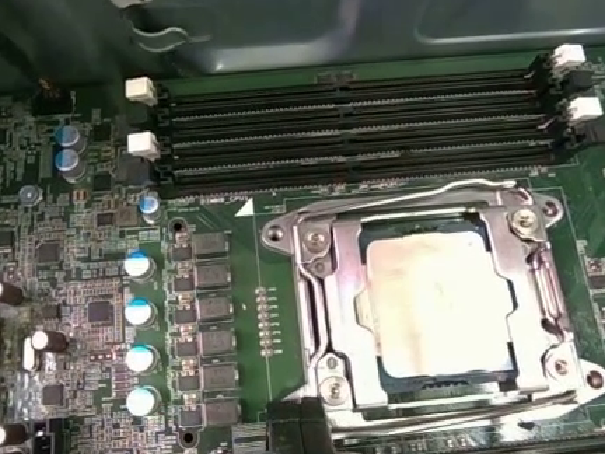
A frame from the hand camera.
From the camera, how far is the silver cpu cover @ (338, 286)? Use cm. Roughly is fine. Answer in JSON.
Answer:
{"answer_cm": 18}
distance from camera to the spot at (590, 419)? Use cm. Roughly is fine. Answer in JSON.
Answer:
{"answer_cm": 18}
How far does the spot at (262, 2) lie from the point of view of this shot? Use cm. Roughly is fine. Answer in JSON.
Answer:
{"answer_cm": 17}
In this photo, does the spot at (360, 4) lie less than 32 centimeters from the point the shot was taken from? Answer in JSON.
Answer:
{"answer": true}
